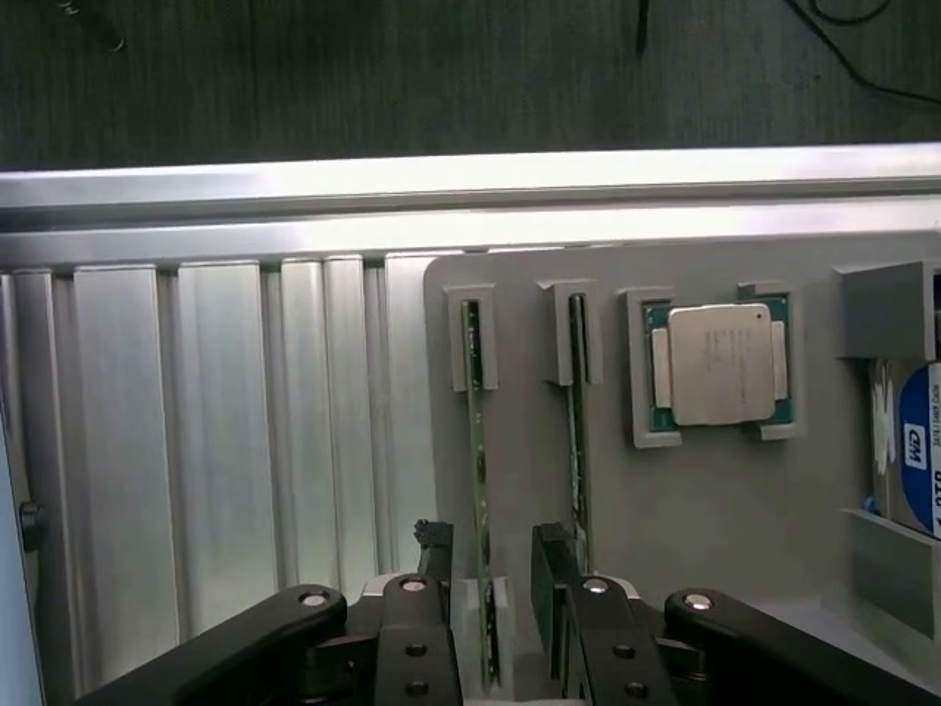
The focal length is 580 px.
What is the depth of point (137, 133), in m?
1.042
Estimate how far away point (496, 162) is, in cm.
22.4
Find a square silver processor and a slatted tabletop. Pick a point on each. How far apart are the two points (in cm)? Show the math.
Square silver processor: pixel (719, 365), depth ≈ 20.8 cm
Slatted tabletop: pixel (221, 443), depth ≈ 22.2 cm
Gap in the image plane ≈ 18.8 cm
Depth gap = 22.2 - 20.8 = 1.4 cm
Distance = sqrt(gap in the image plane^2 + depth gap^2) = sqrt(18.8^2 + 1.4^2) = 18.9 cm
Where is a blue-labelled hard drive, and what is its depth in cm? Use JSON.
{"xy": [915, 469], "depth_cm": 19.9}
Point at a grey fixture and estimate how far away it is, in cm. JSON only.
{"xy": [693, 528], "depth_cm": 22.3}
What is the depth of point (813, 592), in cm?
22.6
